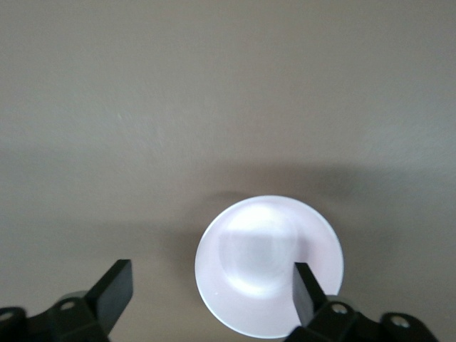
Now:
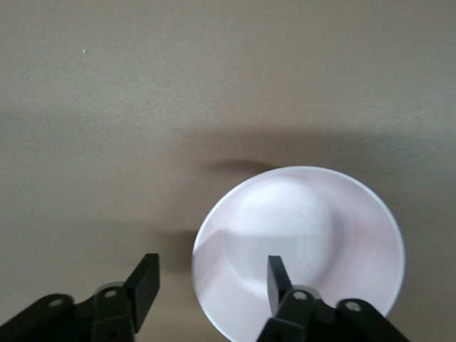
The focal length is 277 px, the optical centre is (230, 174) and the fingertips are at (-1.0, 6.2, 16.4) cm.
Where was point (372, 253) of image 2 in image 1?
[324, 262]
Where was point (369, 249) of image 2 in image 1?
[322, 259]
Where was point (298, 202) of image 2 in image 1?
[273, 223]
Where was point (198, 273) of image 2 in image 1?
[197, 271]
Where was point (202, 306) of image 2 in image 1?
[200, 294]
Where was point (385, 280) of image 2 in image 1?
[332, 280]
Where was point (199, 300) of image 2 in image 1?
[198, 289]
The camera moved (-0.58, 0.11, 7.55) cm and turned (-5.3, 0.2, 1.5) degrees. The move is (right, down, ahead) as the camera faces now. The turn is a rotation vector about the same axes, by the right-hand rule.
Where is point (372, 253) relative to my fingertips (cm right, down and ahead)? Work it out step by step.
In image 1: (324, 262)
Lens distortion: small
Without the rotation = (324, 262) rotated by (5.3, -0.2, -1.5) degrees = (323, 232)
Disparity in x = 323 - 372 = -49 px
Pixels from centre = 323 - 230 = 93 px
Depth = (focal length · move right - pixels from centre · move ahead) / disparity = (277 · (-0.58) - 93 · 7.55) / (-49) = (-160.66 - 702.15) / (-49) = -862.81 / (-49) = 17.6 cm
Right of the camera ≈ 9.2 cm
Down from the camera ≈ 5.1 cm
Offset = (right, down, depth) - fingertips = (9.2, 5.1, 17.6) - (-1.0, 6.2, 16.4) = (10.2, -1.1, 1.2) cm
Between the fingers? no
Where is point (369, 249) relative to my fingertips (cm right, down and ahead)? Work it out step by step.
In image 1: (322, 259)
Lens distortion: small
Without the rotation = (322, 259) rotated by (5.3, -0.2, -1.5) degrees = (321, 229)
Disparity in x = 321 - 369 = -48 px
Pixels from centre = 321 - 230 = 91 px
Depth = (focal length · move right - pixels from centre · move ahead) / disparity = (277 · (-0.58) - 91 · 7.55) / (-48) = (-160.66 - 687.05) / (-48) = -847.71 / (-48) = 17.7 cm
Right of the camera = (x - centre x) · depth / focal length = (369 - 230) · 17.7 / 277 = 8.9 cm
Down from the camera = (y - centre y) · depth / focal length = (249 - 174) · 17.7 / 277 = 4.8 cm
Offset = (right, down, depth) - fingertips = (8.9, 4.8, 17.7) - (-1.0, 6.2, 16.4) = (9.9, -1.4, 1.3) cm
Between the fingers? no
